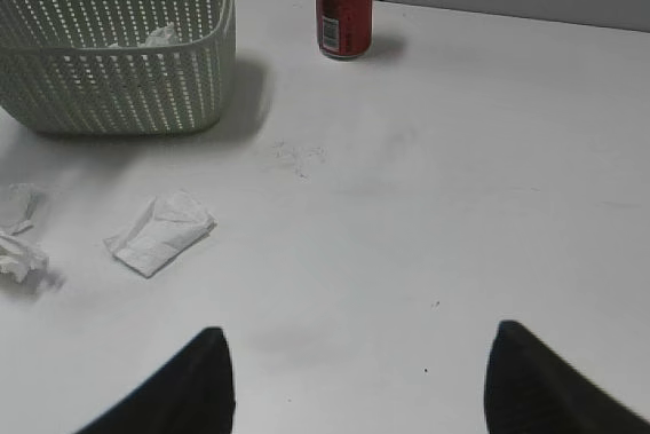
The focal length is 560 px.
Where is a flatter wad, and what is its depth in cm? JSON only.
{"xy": [161, 233], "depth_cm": 40.4}
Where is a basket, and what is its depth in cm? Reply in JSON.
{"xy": [127, 80], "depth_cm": 42.7}
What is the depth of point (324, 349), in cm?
36.3
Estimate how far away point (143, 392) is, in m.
0.09
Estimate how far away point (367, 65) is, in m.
0.56
